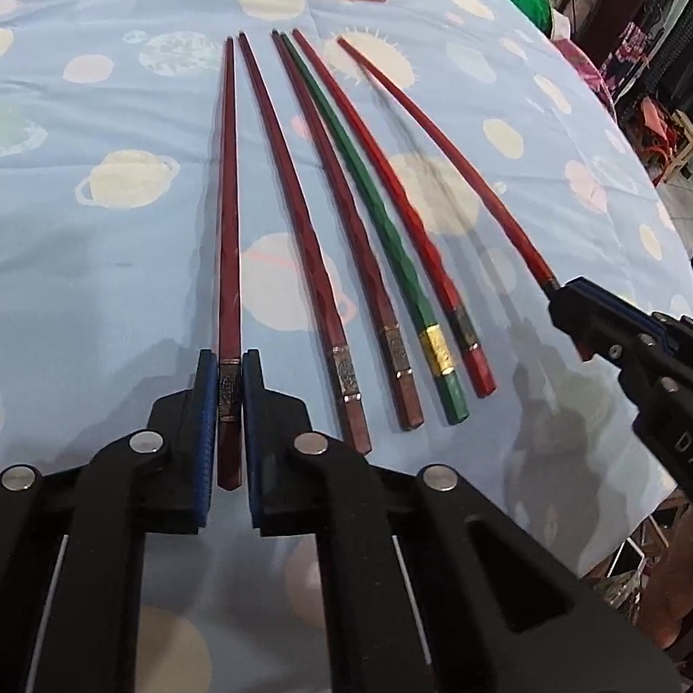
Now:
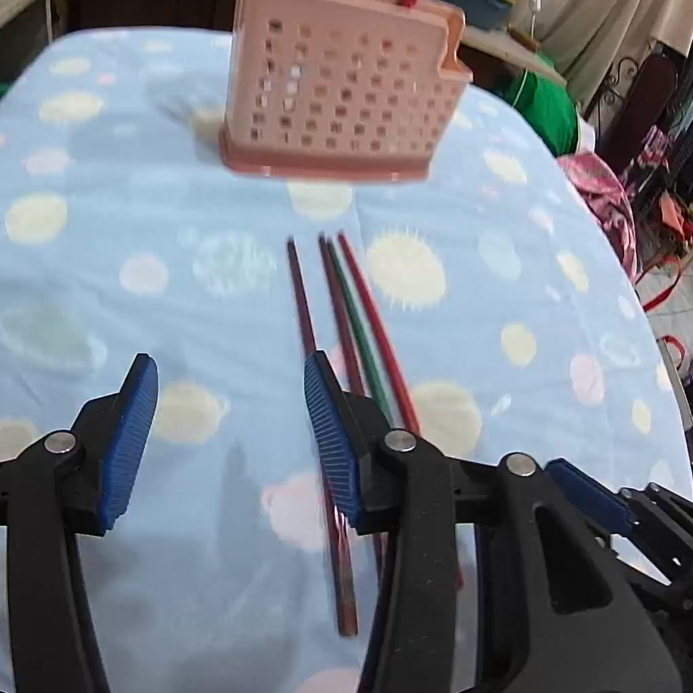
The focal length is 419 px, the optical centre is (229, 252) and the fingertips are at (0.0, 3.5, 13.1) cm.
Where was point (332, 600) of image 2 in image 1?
[332, 403]
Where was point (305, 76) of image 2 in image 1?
out of view
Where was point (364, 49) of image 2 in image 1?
out of view
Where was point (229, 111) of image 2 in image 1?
out of view
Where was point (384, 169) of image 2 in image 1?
out of view
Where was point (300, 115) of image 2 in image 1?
out of view
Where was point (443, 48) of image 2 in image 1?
out of view
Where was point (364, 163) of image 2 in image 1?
out of view
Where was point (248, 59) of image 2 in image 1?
out of view
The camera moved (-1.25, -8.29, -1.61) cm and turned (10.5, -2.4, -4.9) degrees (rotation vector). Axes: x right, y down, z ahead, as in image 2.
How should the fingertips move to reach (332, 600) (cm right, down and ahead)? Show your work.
Same point in image 1: (332, 403)
Lens distortion: too large to triangulate
Depth by eye: about 14.0 cm
Right of the camera: about 4.8 cm
Down from the camera: about 16.3 cm
From the fingertips = (right, down, depth) - fingertips = (4.8, 16.3, 14.0) - (0.0, 3.5, 13.1) = (4.8, 12.8, 0.9) cm
Would closing now pinch that exact spot? no
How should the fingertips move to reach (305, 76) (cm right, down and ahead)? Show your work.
Same point in image 1: out of view, so can't triangulate
Depth by eye: about 25.5 cm
Right of the camera: about 5.0 cm
Down from the camera: about -11.5 cm
From the fingertips = (right, down, depth) - fingertips = (5.0, -11.5, 25.5) - (0.0, 3.5, 13.1) = (5.0, -15.0, 12.4) cm
Would closing now pinch that exact spot? no
